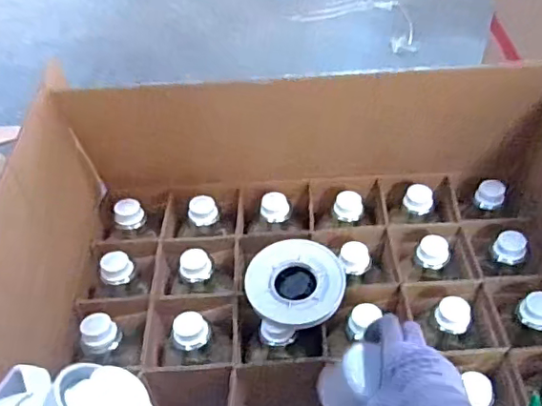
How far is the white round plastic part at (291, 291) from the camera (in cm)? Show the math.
Opposite edges: (243, 284), (346, 284)
Real span: about 13.5 cm
Apparent span = 346 - 243 = 103 px
Focal length: about 550 px
Depth = focal length * real span / apparent span = 550 * 13.5 / 103 = 72.1 cm
